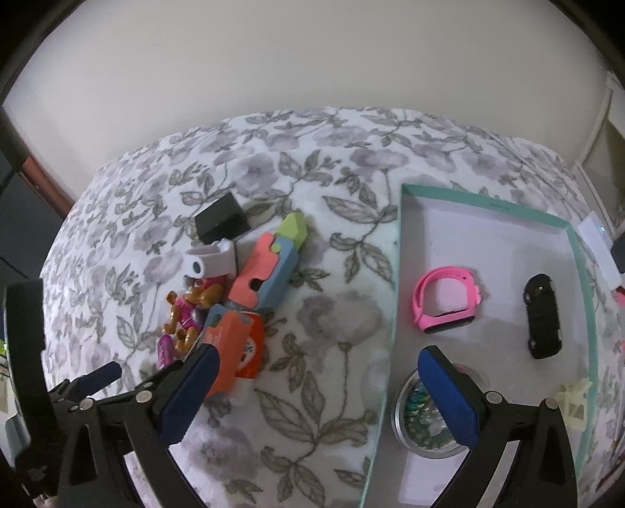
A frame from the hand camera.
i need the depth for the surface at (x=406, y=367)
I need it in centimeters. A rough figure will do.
16 cm.
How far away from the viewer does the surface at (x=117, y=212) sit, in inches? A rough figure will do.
13 in.
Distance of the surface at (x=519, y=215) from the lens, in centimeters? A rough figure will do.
19 cm.
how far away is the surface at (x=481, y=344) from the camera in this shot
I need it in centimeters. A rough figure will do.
16 cm.
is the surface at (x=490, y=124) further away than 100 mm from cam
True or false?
True.
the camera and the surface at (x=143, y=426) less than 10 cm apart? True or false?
True.
